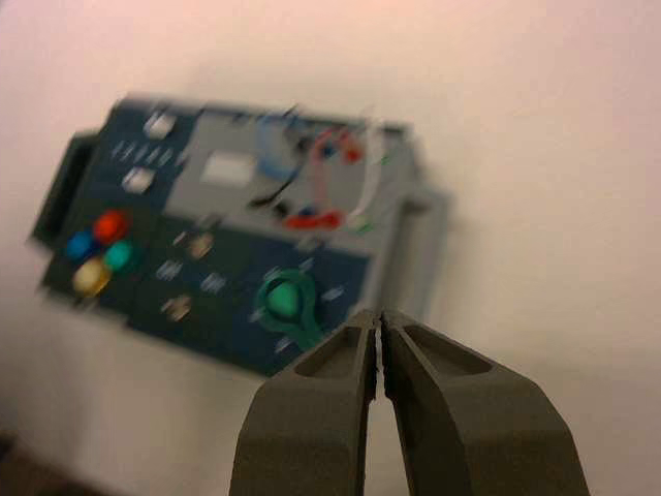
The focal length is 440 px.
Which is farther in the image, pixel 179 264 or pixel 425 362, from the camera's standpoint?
pixel 179 264

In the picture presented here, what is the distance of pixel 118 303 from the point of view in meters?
0.388

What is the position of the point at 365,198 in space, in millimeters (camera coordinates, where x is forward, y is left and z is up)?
(338, -27, 38)

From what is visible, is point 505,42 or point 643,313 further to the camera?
point 505,42

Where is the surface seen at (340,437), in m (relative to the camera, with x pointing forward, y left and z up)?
(0.070, -0.002, -0.030)

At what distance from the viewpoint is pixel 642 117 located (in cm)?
36.7

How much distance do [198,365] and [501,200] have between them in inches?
13.05

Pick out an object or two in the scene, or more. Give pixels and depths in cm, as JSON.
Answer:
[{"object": "green knob", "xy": [283, 300], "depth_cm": 31.6}]

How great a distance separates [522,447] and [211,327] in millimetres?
313

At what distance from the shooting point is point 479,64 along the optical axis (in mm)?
428

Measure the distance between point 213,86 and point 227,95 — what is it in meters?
0.027

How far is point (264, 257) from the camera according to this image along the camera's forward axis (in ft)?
1.161

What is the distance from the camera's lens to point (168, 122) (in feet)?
1.363

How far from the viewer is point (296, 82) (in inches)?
19.38

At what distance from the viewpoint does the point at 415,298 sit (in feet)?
1.008

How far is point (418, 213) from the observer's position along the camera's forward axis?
0.329 m

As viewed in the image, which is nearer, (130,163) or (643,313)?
(643,313)
